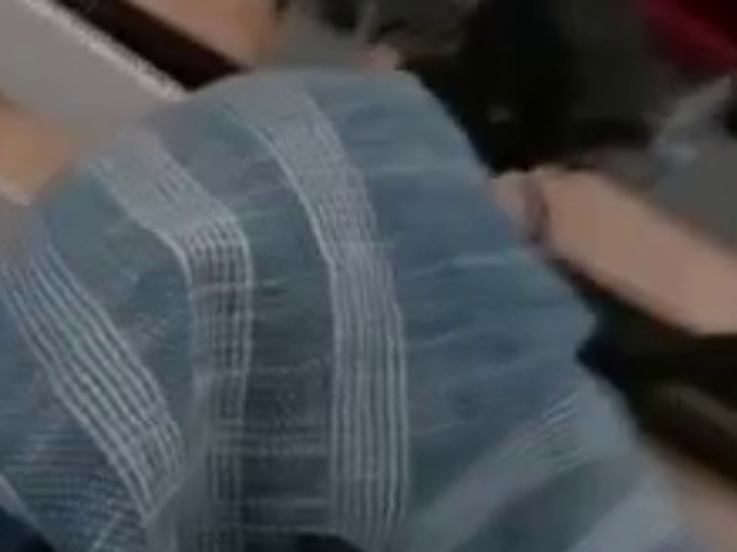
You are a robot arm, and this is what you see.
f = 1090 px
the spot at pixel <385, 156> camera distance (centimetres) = 12.2
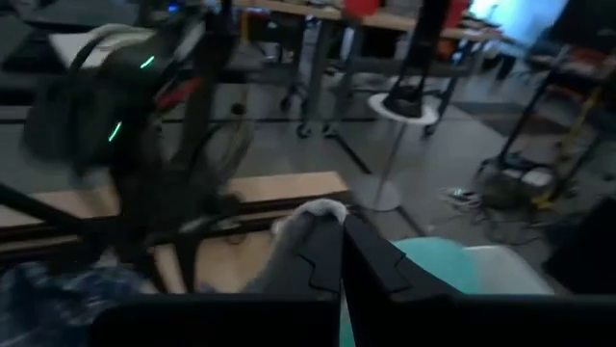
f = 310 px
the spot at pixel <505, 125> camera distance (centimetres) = 355.7
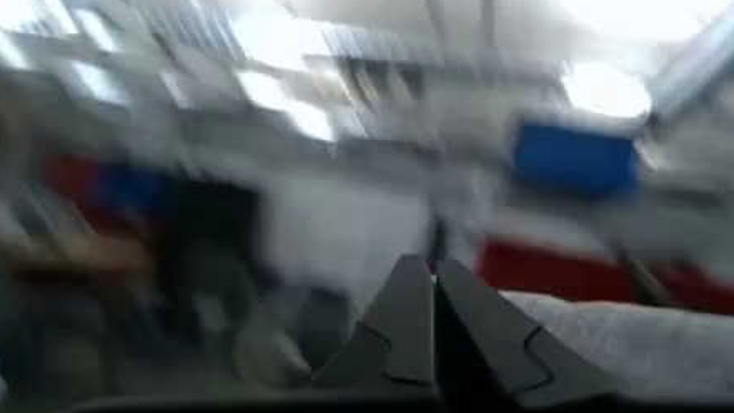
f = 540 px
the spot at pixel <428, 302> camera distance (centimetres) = 8.4
